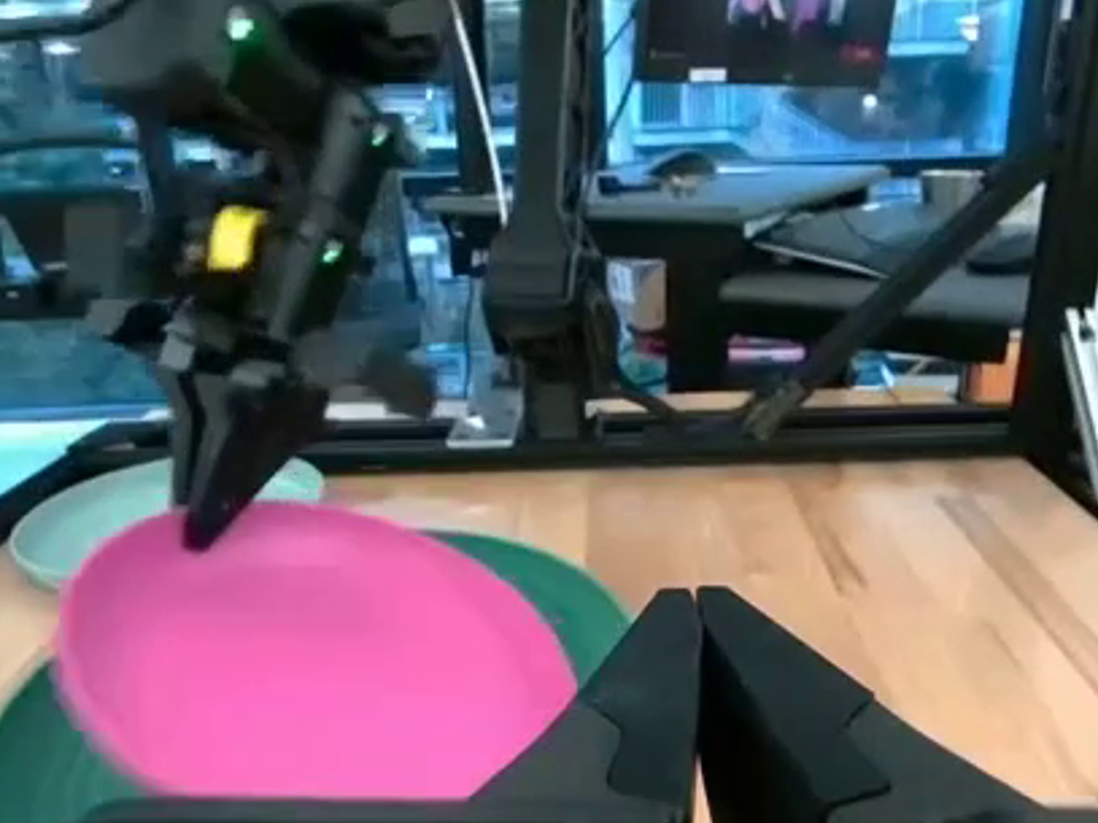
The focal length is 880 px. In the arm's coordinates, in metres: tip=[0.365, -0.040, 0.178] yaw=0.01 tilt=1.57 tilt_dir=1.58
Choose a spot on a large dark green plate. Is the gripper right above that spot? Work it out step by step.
Large dark green plate: pixel (44, 781)
Where the gripper would land: below the image
Gap right in the image ≈ -0.222 m
Gap up in the image ≈ 0.168 m
Image right, in the arm's axes = (cos(yaw), sin(yaw)) = (cos(0.01), sin(0.01)) = (1.000, 0.010)
Image up, in the arm's axes = (-sin(yaw), cos(yaw)) = (-0.010, 1.000)
Move = gap right × image right + gap up × image up = -0.222 × (1.000, 0.010) + 0.168 × (-0.010, 1.000) = (-0.224, 0.166) m
Target = tip + move = (0.365, -0.040) + (-0.224, 0.166) = (0.141, 0.126) m
Length of the move = √((-0.224)² + 0.166²) = 0.279 m
Lined up (within 0.02 m)? 0.279 ≥ 0.02, so no
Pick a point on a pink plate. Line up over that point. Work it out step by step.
Pink plate: pixel (314, 662)
Where the gripper would land: below the image
Gap right in the image ≈ -0.131 m
Gap up in the image ≈ 0.212 m
Image right, in the arm's axes = (cos(yaw), sin(yaw)) = (cos(0.01), sin(0.01)) = (1.000, 0.010)
Image up, in the arm's axes = (-sin(yaw), cos(yaw)) = (-0.010, 1.000)
Move = gap right × image right + gap up × image up = -0.131 × (1.000, 0.010) + 0.212 × (-0.010, 1.000) = (-0.133, 0.211) m
Target = tip + move = (0.365, -0.040) + (-0.133, 0.211) = (0.232, 0.171) m
Length of the move = √((-0.133)² + 0.211²) = 0.249 m
Lined up to begin with (within 0.02 m)? 0.249 ≥ 0.02, so no
